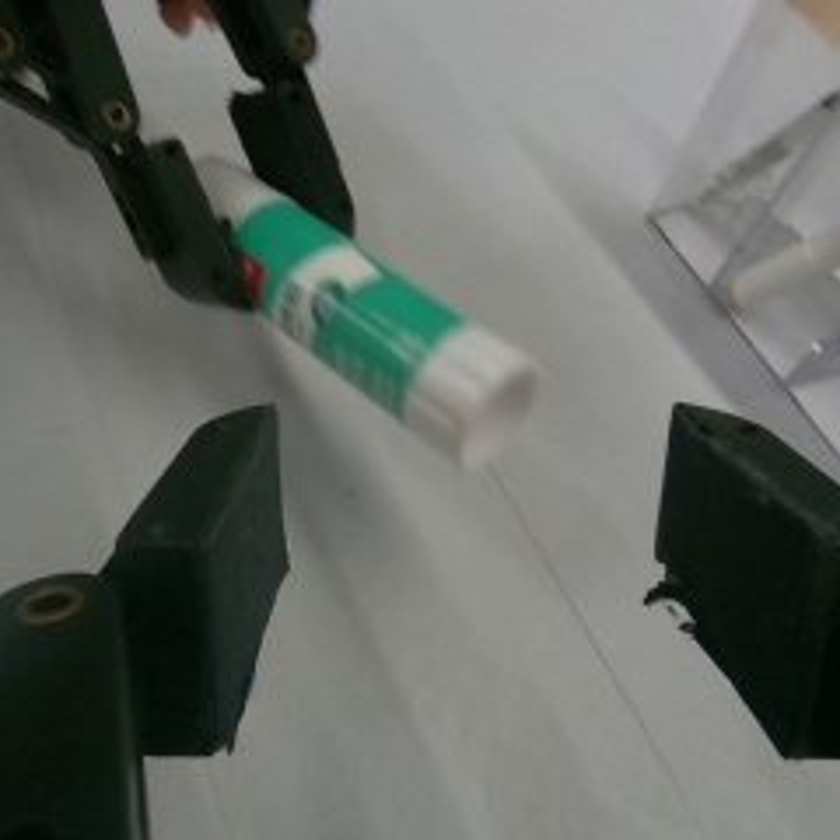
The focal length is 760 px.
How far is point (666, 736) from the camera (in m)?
0.174
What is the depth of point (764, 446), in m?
0.086
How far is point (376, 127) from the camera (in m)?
0.285
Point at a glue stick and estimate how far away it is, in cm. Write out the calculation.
Location: (439, 372)
Edges: (237, 239), (516, 425)
Apparent span = sqrt((516 - 237)**2 + (425 - 239)**2) = 335 px
Actual span ~ 7.2 cm
Distance = focal length * actual span / apparent span = 760 * 7.2 / 335 = 16.3 cm
